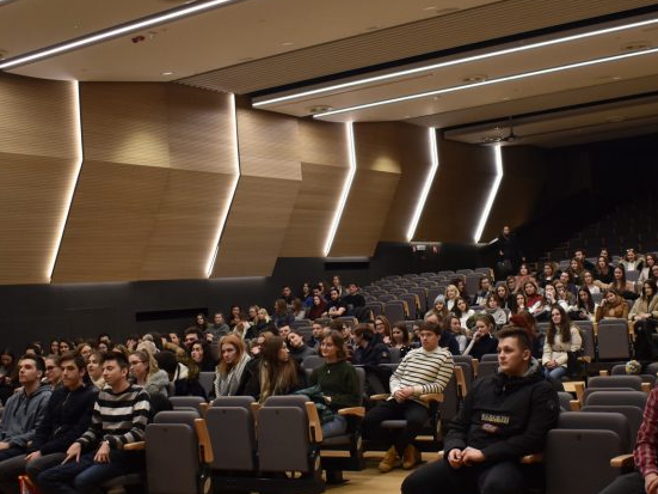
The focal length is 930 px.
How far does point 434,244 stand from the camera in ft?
70.0

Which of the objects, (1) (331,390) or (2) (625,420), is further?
(1) (331,390)

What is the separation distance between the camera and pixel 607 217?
23969 mm

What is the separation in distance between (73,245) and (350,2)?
6274mm

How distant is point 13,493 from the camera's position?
239 inches

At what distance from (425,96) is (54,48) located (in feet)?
22.0

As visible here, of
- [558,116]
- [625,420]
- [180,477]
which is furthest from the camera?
[558,116]

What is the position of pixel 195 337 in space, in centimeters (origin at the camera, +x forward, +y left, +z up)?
(1023, 143, -98)

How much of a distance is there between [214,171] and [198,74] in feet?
6.02

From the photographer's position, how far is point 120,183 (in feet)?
47.2

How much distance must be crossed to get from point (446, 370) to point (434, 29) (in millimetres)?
6190

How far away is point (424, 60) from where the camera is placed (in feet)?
44.8

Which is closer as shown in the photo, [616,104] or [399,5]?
[399,5]

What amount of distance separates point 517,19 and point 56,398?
7992 millimetres

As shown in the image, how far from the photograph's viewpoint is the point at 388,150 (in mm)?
19182

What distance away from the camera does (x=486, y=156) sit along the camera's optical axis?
74.0 ft

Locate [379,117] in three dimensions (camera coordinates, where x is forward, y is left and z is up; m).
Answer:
(18.23, -0.99, 2.53)

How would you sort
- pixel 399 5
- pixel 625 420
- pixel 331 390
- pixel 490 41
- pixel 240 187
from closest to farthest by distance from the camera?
pixel 625 420 < pixel 331 390 < pixel 399 5 < pixel 490 41 < pixel 240 187

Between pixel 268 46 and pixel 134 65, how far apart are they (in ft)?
6.61

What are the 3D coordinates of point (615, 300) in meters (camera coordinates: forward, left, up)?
(10.00, -3.14, -0.59)

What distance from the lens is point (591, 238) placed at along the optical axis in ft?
73.8

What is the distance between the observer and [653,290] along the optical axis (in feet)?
33.0

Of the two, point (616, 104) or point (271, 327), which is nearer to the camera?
point (271, 327)
